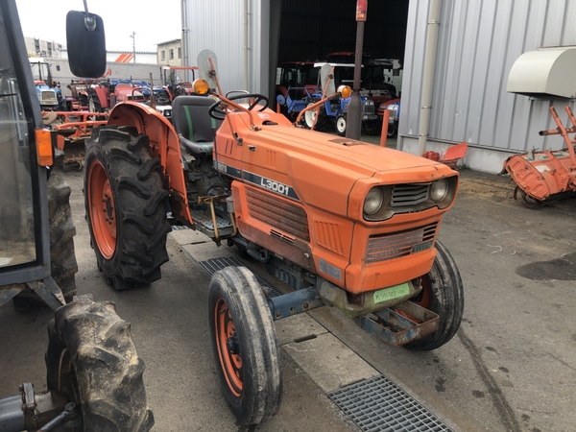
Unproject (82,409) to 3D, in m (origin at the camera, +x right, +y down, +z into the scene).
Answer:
(-0.69, 0.65, 1.58)

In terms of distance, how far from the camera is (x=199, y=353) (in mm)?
2967

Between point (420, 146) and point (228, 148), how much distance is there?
6878mm

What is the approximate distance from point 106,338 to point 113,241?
8.30ft

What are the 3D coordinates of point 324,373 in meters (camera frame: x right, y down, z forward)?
(0.22, 0.94, 2.80)

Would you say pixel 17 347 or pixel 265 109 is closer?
pixel 17 347

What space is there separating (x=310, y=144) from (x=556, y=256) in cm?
338

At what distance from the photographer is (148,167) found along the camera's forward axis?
3.46 metres

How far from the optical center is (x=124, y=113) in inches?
161

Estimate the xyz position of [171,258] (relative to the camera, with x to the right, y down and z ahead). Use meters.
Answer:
(-1.12, 0.41, 4.53)

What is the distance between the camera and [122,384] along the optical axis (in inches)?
62.4

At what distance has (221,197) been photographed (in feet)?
11.4

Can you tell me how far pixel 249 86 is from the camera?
1409cm

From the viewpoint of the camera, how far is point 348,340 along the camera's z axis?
3182 mm

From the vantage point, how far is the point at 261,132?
9.95 feet

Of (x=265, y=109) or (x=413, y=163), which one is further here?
(x=265, y=109)

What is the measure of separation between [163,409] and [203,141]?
8.28 feet

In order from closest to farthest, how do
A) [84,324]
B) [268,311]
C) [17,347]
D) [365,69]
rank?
1. [84,324]
2. [268,311]
3. [17,347]
4. [365,69]

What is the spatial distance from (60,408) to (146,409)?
297 millimetres

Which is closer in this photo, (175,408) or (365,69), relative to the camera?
(175,408)

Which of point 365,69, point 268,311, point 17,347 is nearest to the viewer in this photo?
point 268,311

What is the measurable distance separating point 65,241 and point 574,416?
2949mm

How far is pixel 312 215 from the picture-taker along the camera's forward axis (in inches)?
97.0
